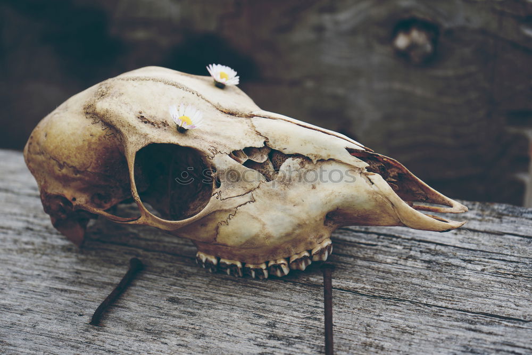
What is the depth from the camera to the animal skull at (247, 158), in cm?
35.2
